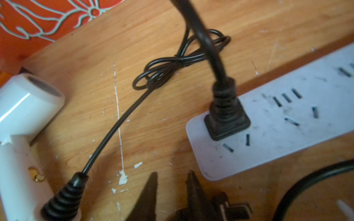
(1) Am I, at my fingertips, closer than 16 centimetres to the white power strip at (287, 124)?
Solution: Yep
